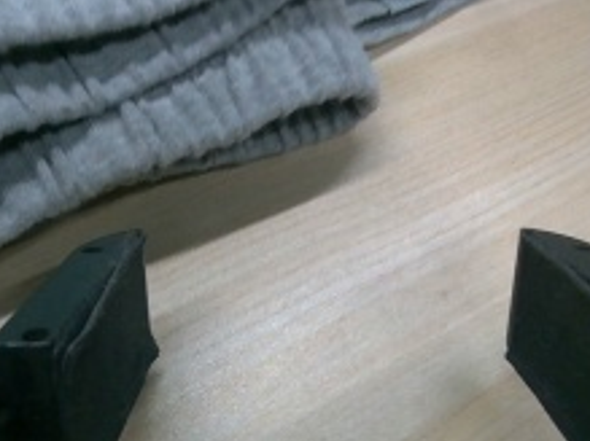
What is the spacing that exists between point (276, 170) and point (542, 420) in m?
0.075

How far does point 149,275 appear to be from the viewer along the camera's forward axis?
11.8 centimetres

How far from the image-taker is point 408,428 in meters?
0.106

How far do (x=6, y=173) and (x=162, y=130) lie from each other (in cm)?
2.8

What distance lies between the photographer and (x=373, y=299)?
0.120 metres

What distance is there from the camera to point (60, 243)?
120 millimetres

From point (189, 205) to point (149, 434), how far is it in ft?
0.160

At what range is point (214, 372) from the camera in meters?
0.108

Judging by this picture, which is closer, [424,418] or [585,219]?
[424,418]

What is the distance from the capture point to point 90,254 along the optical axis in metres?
0.083

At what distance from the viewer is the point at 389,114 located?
0.489 ft

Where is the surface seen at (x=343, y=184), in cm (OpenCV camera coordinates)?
(1.1, -0.8, 13.5)

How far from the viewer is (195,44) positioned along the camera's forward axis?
0.113 meters

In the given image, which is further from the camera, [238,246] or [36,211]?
[238,246]

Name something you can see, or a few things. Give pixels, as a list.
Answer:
- ribbed band (22, 76)

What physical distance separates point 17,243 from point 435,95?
107mm

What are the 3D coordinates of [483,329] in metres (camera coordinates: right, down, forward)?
(0.038, 0.022, 0.119)

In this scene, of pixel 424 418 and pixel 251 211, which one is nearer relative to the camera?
pixel 424 418
